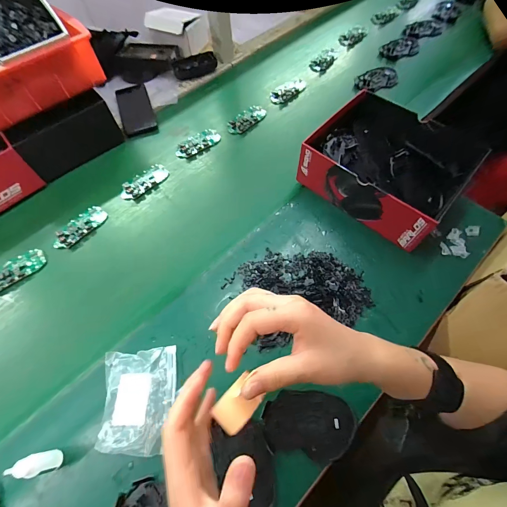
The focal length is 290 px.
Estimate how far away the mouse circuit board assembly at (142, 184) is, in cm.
56.7
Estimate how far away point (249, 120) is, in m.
0.633
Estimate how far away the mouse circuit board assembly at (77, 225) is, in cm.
52.1
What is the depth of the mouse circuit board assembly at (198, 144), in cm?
61.2
